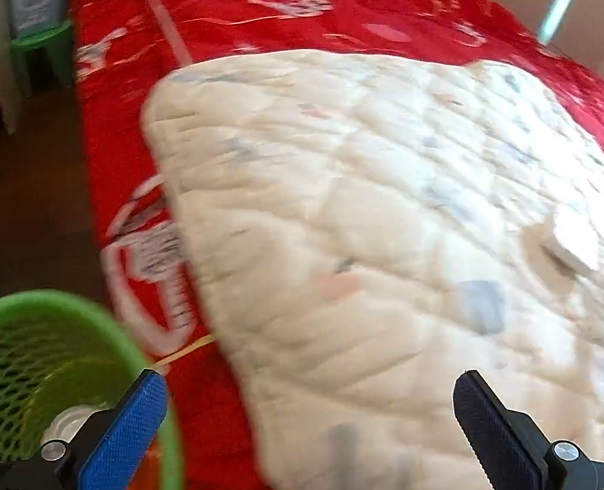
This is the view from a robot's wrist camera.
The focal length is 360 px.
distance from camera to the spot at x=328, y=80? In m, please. Approx. 0.364 m.
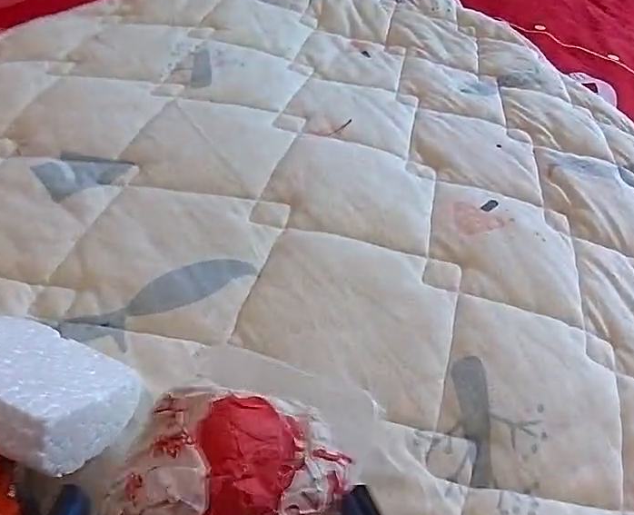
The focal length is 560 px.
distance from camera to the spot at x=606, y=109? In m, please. Approx. 0.382 m.
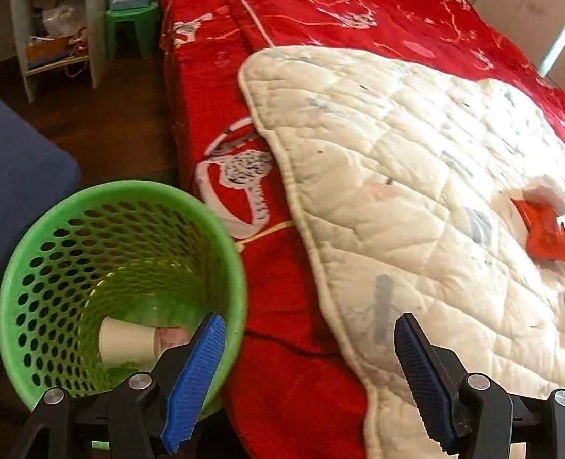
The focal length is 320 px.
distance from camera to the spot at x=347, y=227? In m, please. Approx. 0.243 m.
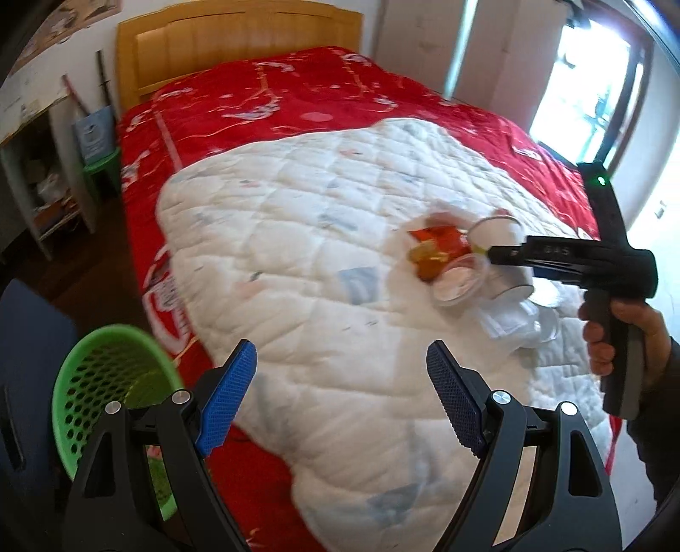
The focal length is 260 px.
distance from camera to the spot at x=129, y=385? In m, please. Approx. 0.322 m.
